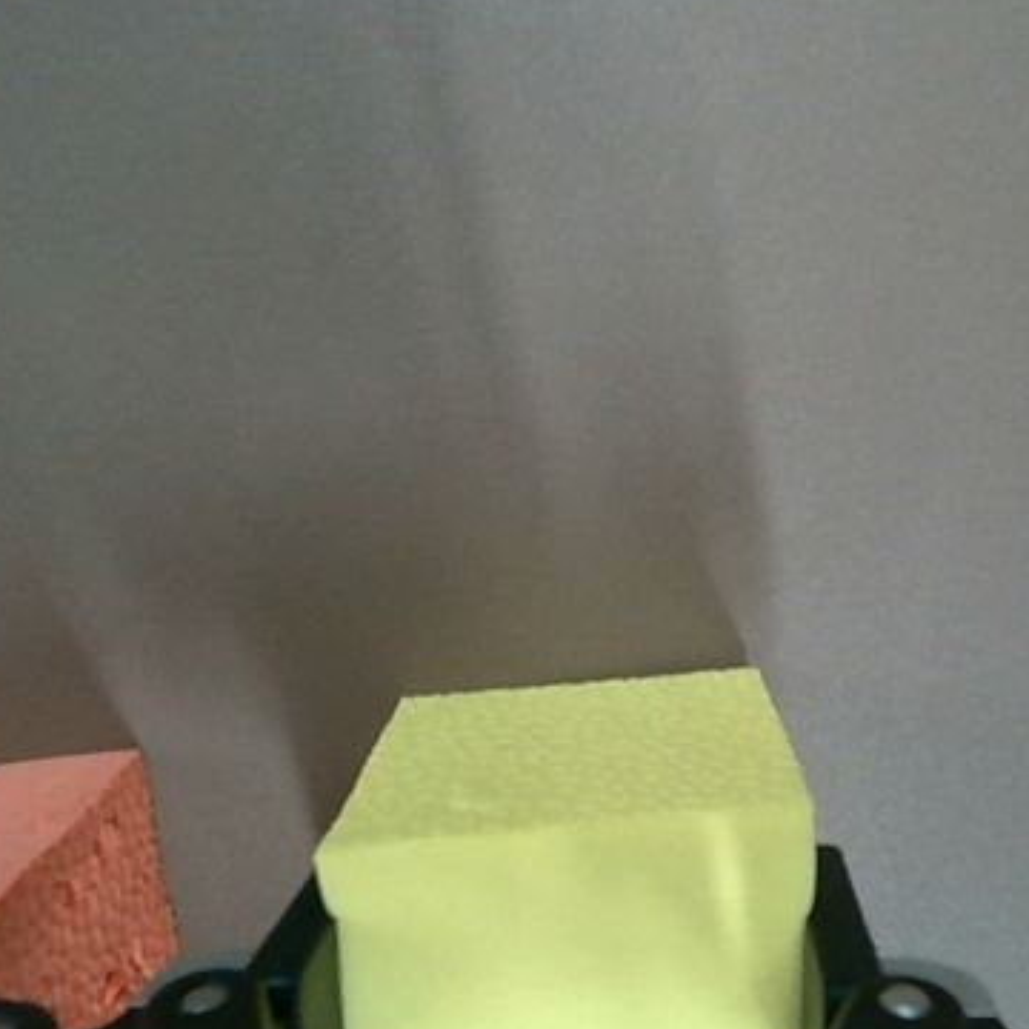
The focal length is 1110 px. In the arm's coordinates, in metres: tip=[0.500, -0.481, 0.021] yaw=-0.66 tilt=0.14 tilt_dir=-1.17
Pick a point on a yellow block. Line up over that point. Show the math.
Yellow block: pixel (567, 870)
Going straight down, the gripper lands at: (585, 945)
Gap right in the image: about -0.003 m
Gap up in the image: about 0.025 m
Image right, in the arm's axes = (cos(yaw), sin(yaw)) = (cos(-0.66), sin(-0.66)) = (0.790, -0.613)
Image up, in the arm's axes = (-sin(yaw), cos(yaw)) = (0.613, 0.790)
Move = gap right * image right + gap up * image up = -0.003 * (0.790, -0.613) + 0.025 * (0.613, 0.790) = (0.013, 0.022) m
New position = tip + move = (0.500, -0.481) + (0.013, 0.022) = (0.513, -0.459) m
Length of the move = sqrt(0.013^2 + 0.022^2) = 0.026 m
Lined up to begin with (within 0.02 m)? 0.026 >= 0.02, so no
